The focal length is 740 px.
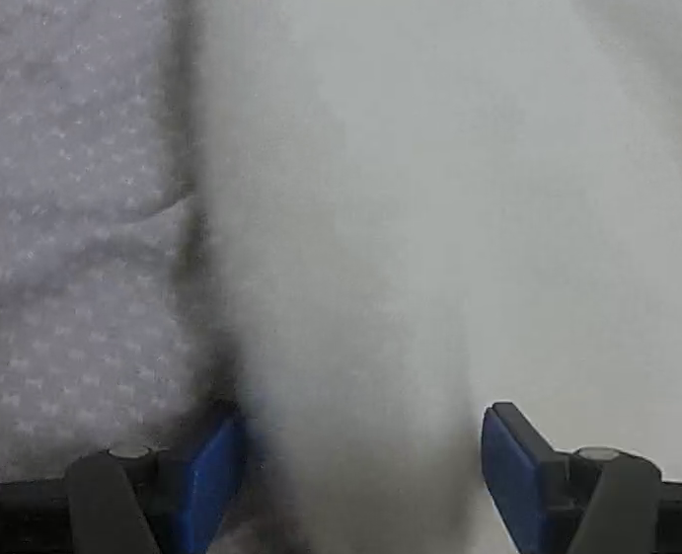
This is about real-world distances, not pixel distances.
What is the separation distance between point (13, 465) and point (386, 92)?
0.430 ft

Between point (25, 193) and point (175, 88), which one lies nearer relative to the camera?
point (25, 193)

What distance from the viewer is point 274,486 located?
15.6 centimetres

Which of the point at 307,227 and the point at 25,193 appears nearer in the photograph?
the point at 25,193

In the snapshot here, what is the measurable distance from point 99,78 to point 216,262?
51 mm

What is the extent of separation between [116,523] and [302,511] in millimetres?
76

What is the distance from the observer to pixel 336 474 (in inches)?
6.06

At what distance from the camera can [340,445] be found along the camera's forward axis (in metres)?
0.15

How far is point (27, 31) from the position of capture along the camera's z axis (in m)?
0.15

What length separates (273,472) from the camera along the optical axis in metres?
0.16

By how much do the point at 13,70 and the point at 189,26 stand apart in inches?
1.92

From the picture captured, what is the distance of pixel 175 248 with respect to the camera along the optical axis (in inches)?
6.47

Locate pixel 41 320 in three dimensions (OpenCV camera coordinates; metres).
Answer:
(-0.062, 0.009, 0.144)

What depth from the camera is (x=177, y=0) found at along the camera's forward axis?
0.18 m

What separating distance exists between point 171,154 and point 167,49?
2.8 cm

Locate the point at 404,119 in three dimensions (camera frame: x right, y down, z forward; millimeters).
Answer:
(17, -42, 194)

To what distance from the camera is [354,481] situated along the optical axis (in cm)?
15.4

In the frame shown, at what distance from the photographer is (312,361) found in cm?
15.8

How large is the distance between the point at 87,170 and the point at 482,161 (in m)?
0.11

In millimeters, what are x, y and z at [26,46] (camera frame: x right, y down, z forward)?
(-72, -51, 151)
